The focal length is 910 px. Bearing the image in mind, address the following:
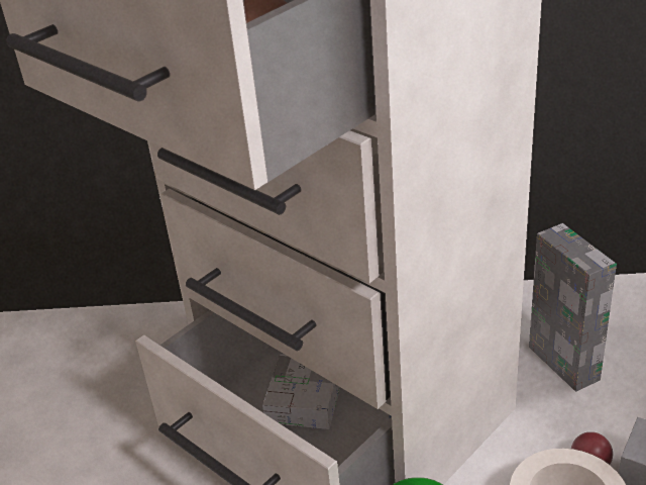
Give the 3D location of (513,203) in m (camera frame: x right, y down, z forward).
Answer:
(0.178, -0.036, 0.857)

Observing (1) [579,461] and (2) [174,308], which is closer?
(1) [579,461]

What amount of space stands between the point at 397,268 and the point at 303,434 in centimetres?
35.1

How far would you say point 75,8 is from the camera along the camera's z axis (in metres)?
0.650

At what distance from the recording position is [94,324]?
4.033 feet

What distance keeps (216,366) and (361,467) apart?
0.275 m

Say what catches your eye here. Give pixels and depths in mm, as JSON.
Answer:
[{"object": "box", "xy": [300, 396], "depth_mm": 1027}]

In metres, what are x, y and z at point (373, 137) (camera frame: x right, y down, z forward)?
(0.053, -0.108, 0.944)

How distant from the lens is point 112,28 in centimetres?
62.9

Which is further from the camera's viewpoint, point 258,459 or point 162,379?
point 162,379

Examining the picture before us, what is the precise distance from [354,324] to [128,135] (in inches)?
24.38

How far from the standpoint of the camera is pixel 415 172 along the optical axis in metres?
0.709

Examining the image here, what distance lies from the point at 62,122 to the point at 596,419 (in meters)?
0.807

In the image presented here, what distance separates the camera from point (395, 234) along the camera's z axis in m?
0.720

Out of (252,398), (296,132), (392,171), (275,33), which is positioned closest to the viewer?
(275,33)

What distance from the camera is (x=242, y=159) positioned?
598 millimetres

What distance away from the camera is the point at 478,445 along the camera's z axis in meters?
1.006

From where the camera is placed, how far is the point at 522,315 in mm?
1175
